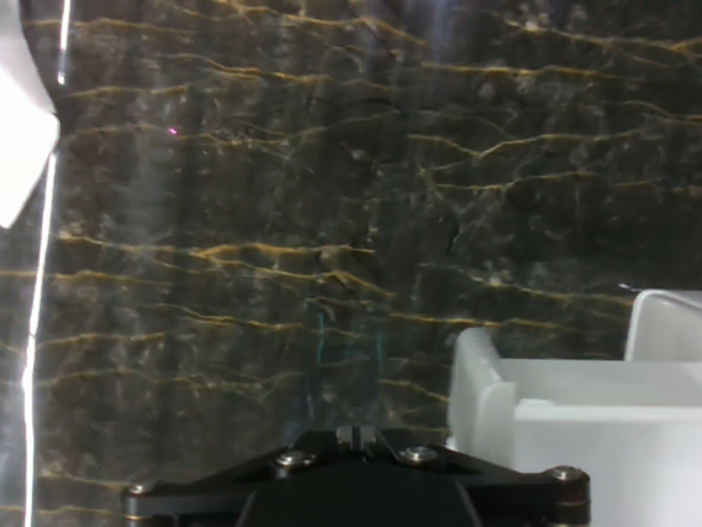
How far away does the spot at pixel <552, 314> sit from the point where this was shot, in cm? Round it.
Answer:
39cm
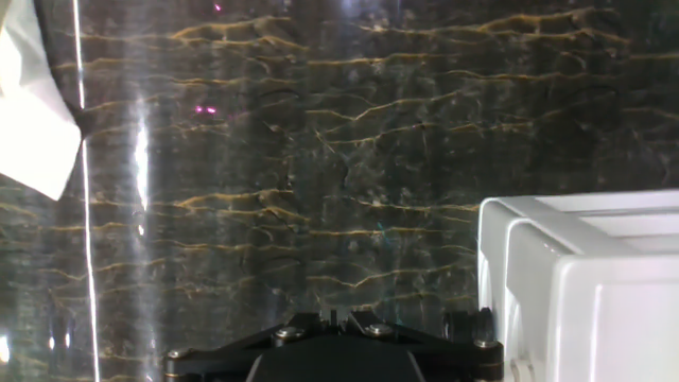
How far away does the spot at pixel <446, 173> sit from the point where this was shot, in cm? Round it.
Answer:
40cm
